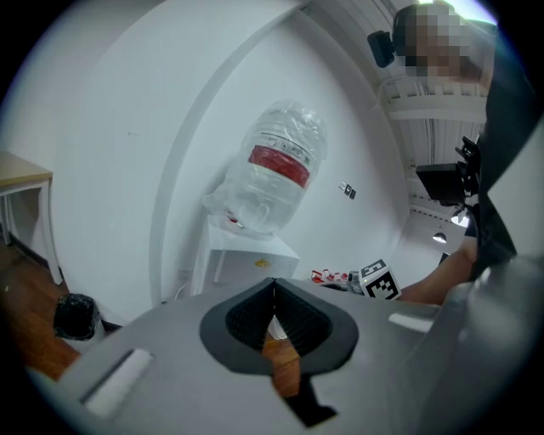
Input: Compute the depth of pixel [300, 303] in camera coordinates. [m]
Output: Its depth is about 0.072 m.
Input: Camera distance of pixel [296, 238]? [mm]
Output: 1060 mm or so.
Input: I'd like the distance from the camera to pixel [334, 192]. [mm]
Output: I'd say 1154 mm.
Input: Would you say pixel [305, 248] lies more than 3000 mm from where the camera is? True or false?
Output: False
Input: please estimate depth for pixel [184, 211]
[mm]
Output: Its depth is about 591 mm.
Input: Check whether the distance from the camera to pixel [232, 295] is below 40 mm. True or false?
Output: False
